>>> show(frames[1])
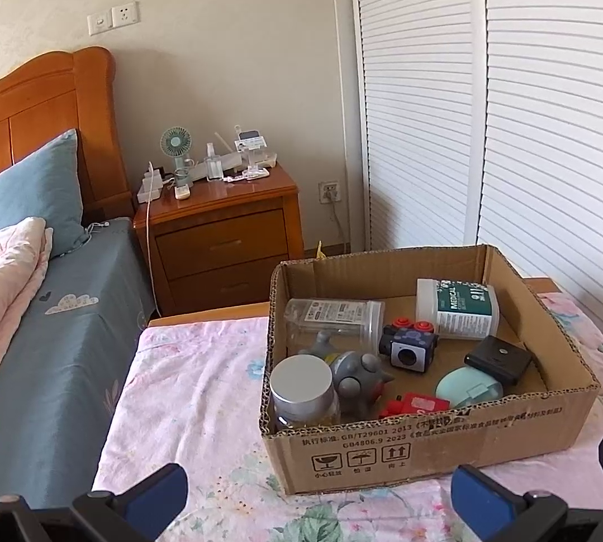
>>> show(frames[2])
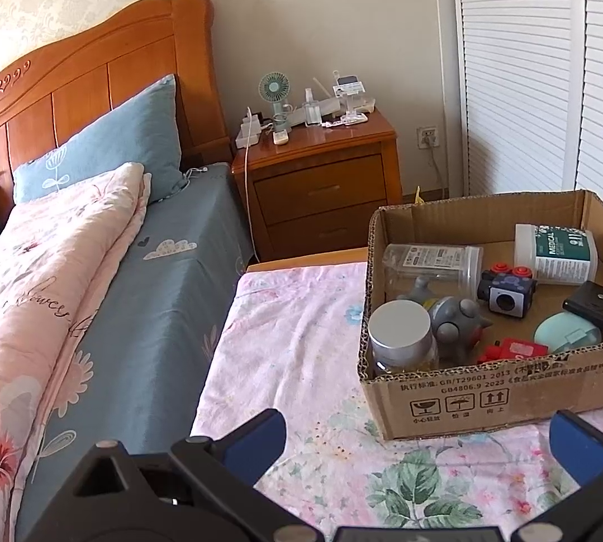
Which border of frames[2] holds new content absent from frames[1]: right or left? left
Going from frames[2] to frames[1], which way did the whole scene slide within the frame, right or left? left
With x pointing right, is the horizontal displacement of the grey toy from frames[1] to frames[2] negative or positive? positive
